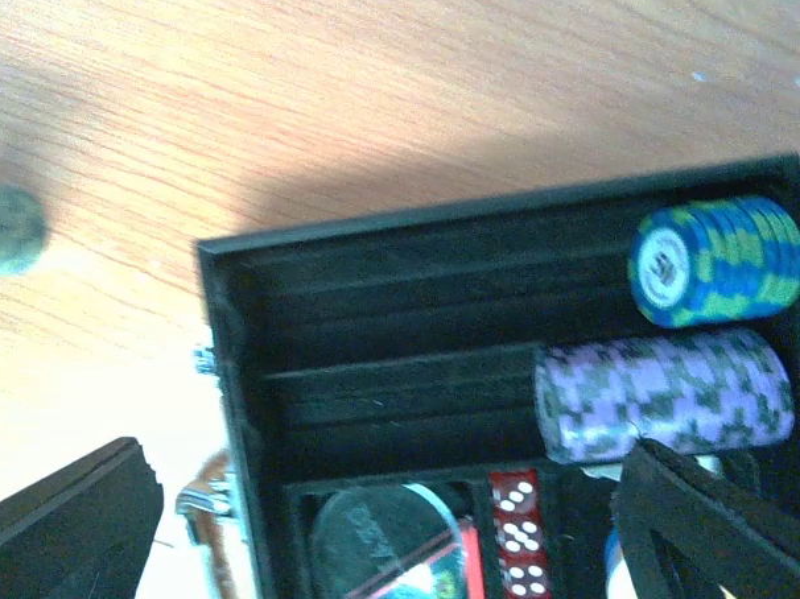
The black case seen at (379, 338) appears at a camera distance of 0.204 m.
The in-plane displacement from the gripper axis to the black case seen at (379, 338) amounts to 0.002 m to the left and 0.037 m down.
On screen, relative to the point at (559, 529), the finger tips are higher.
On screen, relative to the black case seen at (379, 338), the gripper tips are lower.
